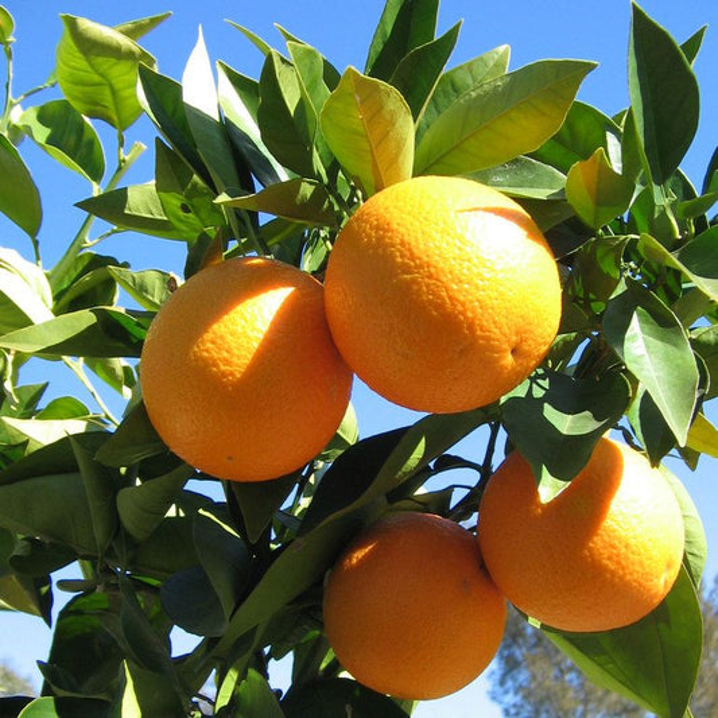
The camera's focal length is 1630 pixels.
From where this photo was taken, how far away is the orange fruit located at (441, 292)?
514 millimeters
Give me the width of the orange fruit located at (441, 292), please.
75 millimeters
Before I do anything, I need to know how wide the yellow-green leaf located at (369, 131) is.
30 millimeters
Depth reading at the glossy green leaf located at (501, 119)?
560 millimeters
